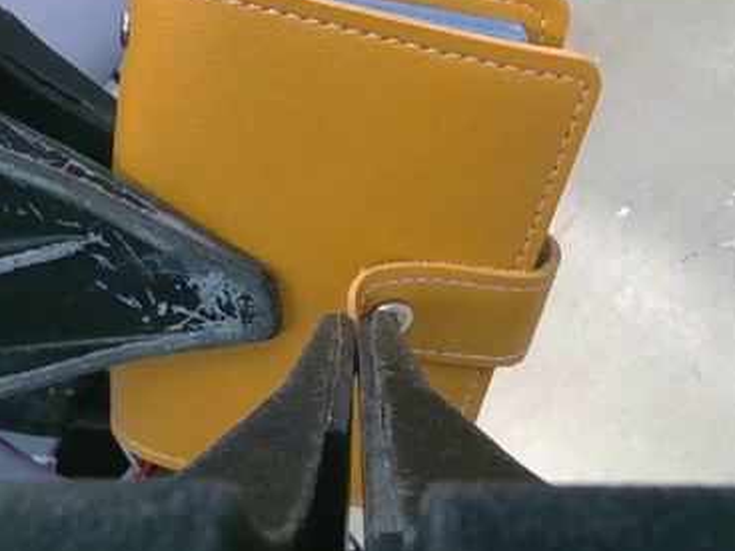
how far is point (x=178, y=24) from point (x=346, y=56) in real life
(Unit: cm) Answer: about 3 centimetres
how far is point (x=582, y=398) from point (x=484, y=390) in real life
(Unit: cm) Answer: about 28 centimetres
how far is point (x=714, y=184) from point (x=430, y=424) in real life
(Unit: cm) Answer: about 37 centimetres
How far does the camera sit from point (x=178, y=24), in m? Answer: about 0.13 metres
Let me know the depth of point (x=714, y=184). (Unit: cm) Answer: about 42 centimetres
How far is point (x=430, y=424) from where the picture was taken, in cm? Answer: about 10 centimetres
